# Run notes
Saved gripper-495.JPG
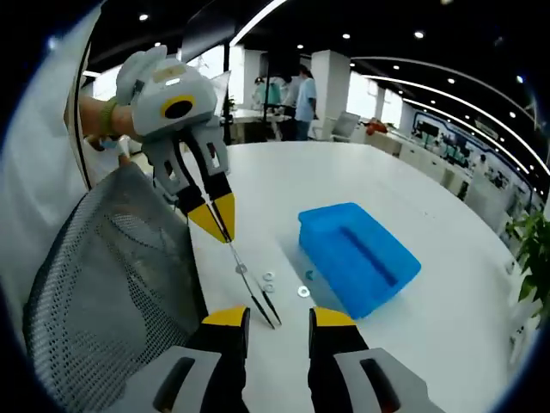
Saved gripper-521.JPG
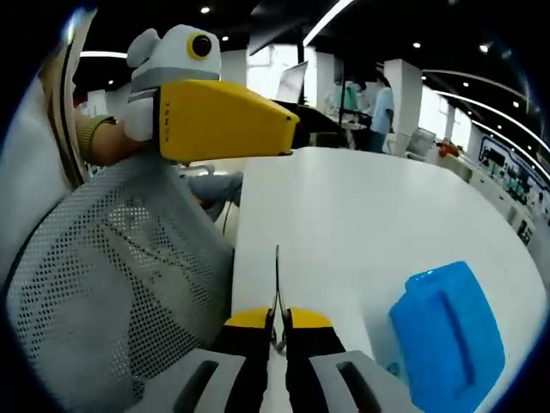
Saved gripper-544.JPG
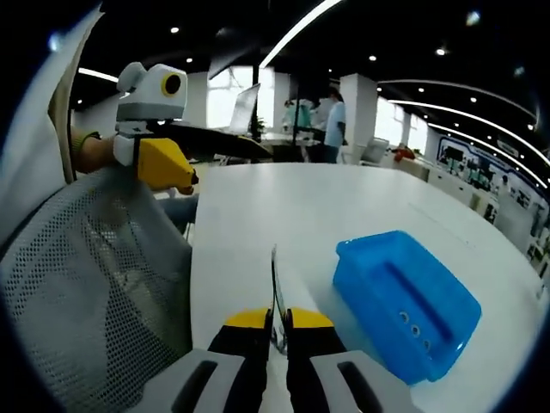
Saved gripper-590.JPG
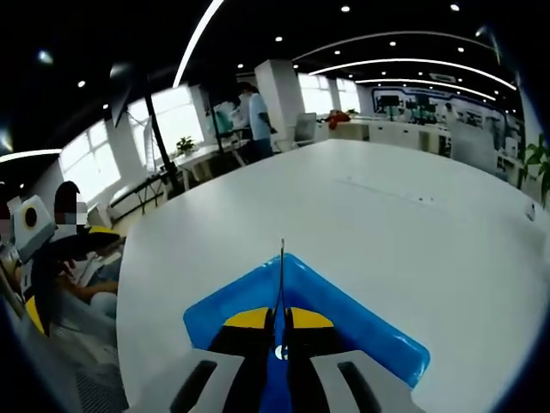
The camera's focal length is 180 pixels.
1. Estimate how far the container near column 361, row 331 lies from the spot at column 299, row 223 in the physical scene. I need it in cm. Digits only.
22.2
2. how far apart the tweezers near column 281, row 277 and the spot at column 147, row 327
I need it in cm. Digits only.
20.2
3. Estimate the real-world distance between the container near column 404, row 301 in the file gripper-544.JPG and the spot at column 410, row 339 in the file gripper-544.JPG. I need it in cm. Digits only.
9.8
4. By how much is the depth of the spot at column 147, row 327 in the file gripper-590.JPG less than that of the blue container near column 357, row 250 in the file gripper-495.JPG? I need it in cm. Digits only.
11.2
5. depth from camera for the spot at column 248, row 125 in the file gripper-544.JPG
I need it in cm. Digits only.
65.5
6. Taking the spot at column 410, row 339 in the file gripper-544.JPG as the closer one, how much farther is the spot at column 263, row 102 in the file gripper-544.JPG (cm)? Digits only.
344.7
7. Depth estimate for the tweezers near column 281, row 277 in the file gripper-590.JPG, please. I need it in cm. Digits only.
17.7
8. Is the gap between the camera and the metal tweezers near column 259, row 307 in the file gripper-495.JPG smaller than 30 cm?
yes
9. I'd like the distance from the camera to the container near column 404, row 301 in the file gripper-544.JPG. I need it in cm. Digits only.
16.3
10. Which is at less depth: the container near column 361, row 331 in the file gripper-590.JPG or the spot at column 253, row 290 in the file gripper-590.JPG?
container near column 361, row 331 in the file gripper-590.JPG
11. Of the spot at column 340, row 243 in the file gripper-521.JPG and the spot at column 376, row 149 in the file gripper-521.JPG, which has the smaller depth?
spot at column 340, row 243 in the file gripper-521.JPG
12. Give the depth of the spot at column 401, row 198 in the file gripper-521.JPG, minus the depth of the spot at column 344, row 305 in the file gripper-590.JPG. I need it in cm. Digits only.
22.4
